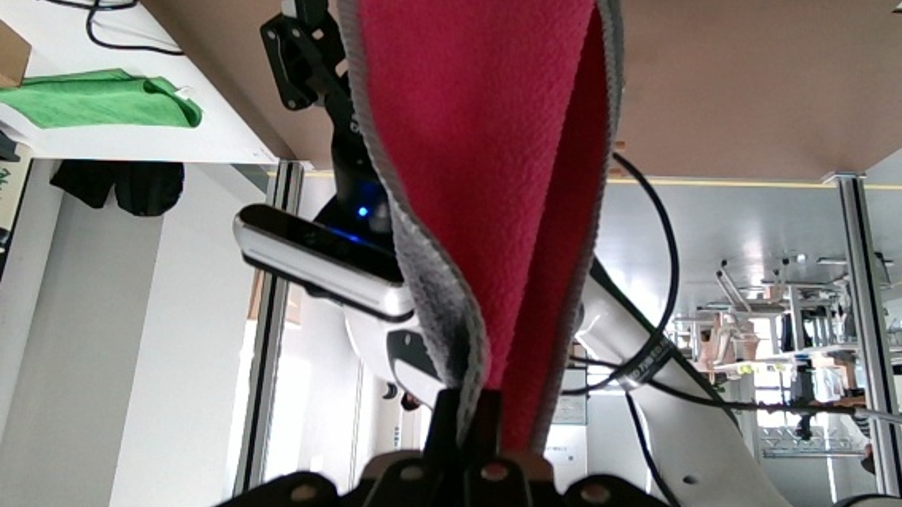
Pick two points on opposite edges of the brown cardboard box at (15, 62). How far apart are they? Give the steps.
Real span ~ 7.4 cm
Edges: (15, 32), (15, 86)
Span in pixels = 86 - 32 = 54 px
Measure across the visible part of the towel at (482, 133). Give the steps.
Real span ~ 7.3 cm
Edges: (363, 133), (613, 133)
Span in pixels = 613 - 363 = 250 px
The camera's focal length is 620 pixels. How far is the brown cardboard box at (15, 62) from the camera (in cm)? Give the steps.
Distance from the camera = focal length * real span / span in pixels = 620 * 7.4 / 54 = 85.0 cm
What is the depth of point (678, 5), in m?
0.746
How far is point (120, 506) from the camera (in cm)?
220.4
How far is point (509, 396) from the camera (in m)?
0.176
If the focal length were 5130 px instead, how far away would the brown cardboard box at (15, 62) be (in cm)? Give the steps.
Distance from the camera = focal length * real span / span in pixels = 5130 * 7.4 / 54 = 703.0 cm
